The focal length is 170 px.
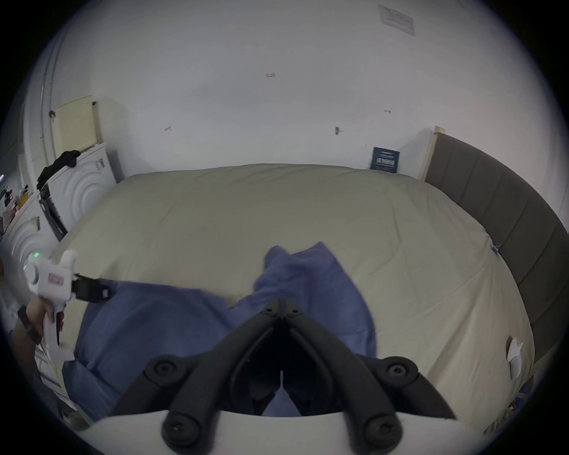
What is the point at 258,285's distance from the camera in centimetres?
27.8

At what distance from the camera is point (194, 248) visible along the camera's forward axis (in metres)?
0.351

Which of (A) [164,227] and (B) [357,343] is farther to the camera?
(A) [164,227]

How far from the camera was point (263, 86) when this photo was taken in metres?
0.631

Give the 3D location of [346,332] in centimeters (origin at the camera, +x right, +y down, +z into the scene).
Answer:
(9.3, 15.8, 21.2)

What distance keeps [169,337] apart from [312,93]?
3.236 ft

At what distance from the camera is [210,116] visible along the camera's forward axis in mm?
724

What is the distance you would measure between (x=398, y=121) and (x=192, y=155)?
47.53 inches

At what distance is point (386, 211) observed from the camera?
46.4 cm

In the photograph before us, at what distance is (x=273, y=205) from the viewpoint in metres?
0.491

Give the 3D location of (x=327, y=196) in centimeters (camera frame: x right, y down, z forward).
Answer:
(14.0, -10.2, 53.6)

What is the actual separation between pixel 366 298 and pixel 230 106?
0.966m

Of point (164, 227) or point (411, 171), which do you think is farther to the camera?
point (411, 171)

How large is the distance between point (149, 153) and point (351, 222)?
4.198 feet

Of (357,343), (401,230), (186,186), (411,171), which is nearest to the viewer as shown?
(357,343)

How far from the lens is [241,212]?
46.2 centimetres

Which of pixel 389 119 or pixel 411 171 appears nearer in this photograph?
pixel 389 119

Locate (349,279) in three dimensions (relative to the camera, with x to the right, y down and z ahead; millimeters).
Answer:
(119, 96, 287)

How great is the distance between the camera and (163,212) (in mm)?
475

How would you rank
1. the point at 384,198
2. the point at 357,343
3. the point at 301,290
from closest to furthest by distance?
1. the point at 357,343
2. the point at 301,290
3. the point at 384,198

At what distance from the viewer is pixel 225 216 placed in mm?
446

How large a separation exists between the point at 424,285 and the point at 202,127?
113.1 cm

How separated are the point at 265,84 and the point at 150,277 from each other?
89.5 centimetres
